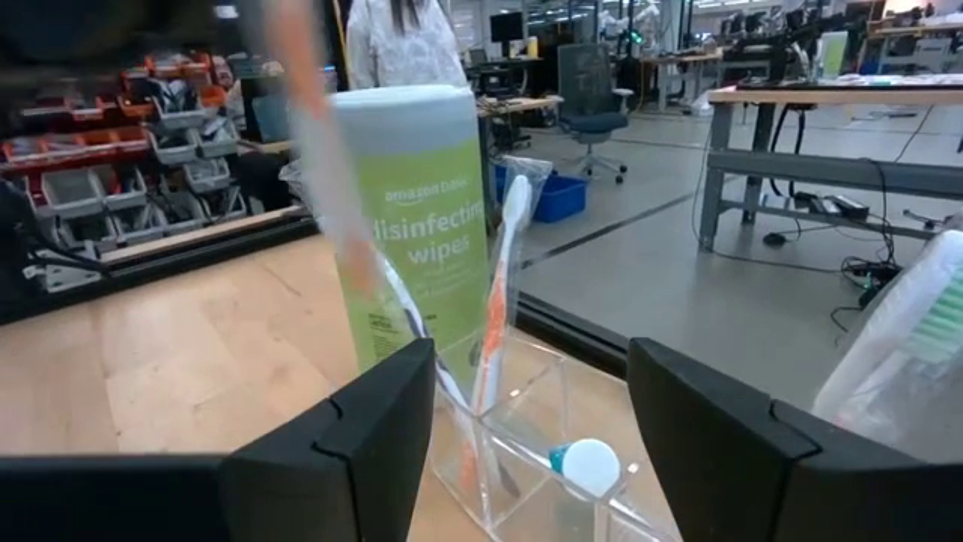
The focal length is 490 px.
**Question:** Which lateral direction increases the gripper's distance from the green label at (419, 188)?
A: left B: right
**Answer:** B

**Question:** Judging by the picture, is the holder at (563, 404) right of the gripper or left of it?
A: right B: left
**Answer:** A

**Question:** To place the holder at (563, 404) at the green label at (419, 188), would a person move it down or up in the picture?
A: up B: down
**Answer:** A

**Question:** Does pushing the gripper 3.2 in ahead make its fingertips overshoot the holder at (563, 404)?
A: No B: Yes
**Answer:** A

